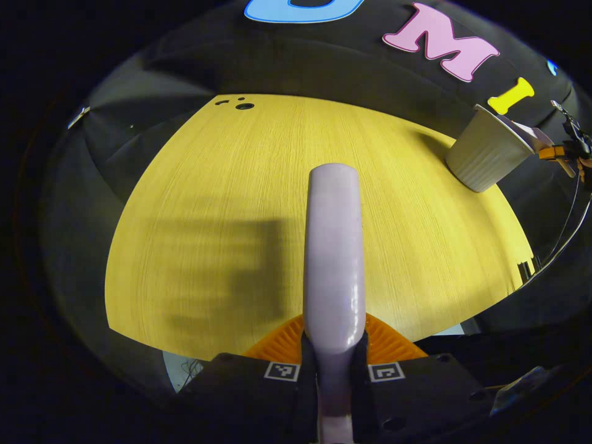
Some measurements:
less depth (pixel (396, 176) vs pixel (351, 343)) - pixel (351, 343)
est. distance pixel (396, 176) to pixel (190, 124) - 520 millimeters
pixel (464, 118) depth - 445 millimeters
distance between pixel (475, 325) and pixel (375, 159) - 1348 millimeters
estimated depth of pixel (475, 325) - 688 millimeters
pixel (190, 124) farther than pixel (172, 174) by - 92 millimeters
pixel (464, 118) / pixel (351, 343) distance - 882 millimeters
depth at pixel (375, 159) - 384 millimeters
